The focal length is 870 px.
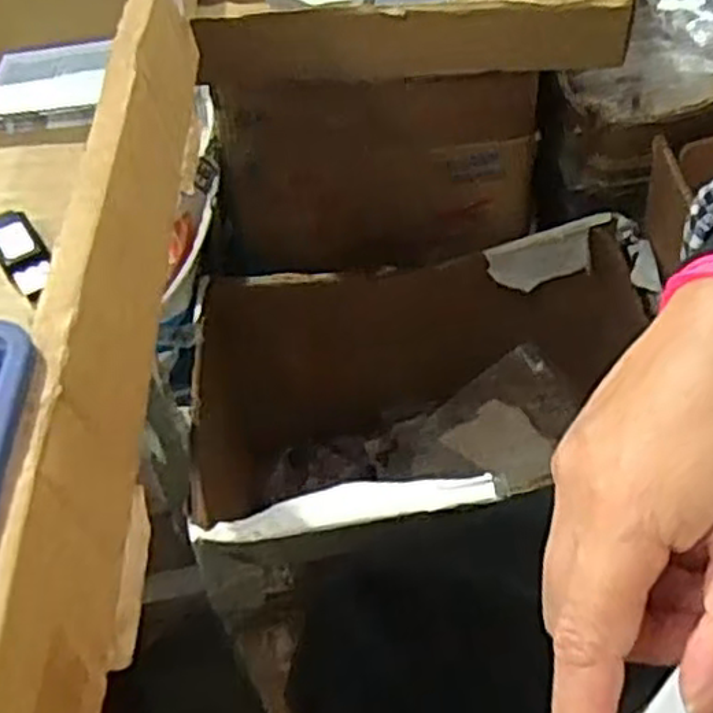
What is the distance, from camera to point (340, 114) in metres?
0.760

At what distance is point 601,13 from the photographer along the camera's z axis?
0.624 meters

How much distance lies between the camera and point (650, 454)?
0.241 metres

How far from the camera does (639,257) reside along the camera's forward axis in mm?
826

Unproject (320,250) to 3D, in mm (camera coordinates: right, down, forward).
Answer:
(-37, -115, 931)

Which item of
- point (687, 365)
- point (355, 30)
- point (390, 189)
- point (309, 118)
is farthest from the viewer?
point (390, 189)

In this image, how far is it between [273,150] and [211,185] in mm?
68

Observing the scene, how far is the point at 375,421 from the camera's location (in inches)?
40.27

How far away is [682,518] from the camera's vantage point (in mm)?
234

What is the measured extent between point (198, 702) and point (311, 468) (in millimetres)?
260

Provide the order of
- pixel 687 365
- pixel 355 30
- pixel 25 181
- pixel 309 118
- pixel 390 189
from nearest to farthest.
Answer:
pixel 687 365
pixel 25 181
pixel 355 30
pixel 309 118
pixel 390 189

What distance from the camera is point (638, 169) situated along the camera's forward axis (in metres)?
0.842

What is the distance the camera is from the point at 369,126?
0.776 metres

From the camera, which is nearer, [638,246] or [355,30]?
[355,30]

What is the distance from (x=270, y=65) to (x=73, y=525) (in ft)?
1.610

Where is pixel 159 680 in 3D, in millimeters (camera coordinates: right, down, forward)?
(-194, 322, 951)

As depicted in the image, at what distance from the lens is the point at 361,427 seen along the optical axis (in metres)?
1.023

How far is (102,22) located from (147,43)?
0.083 meters

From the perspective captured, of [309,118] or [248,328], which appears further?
[248,328]

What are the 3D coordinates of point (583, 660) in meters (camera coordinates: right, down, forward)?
(0.060, 0.078, 0.234)

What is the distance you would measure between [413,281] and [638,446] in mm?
615

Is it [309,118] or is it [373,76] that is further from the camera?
[309,118]

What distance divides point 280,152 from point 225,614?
40.4cm
